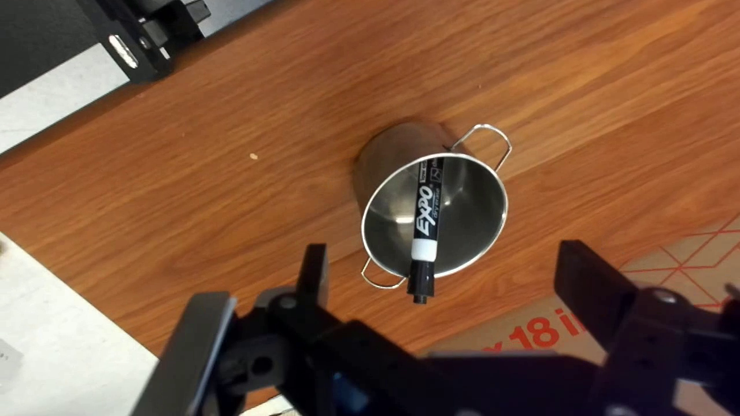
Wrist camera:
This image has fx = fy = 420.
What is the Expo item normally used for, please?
Writing on whiteboards

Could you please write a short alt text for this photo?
A black Expo marker rests in a two-handled metal cup on a wood-grain surface.

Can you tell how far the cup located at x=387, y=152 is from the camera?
28.2 cm or so.

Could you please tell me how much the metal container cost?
I can't tell its price from the photo.

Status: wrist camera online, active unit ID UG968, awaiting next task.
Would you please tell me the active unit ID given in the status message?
The active unit ID is UG968.

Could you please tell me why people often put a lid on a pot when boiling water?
A lid keeps heat in, so the water boils sooner.

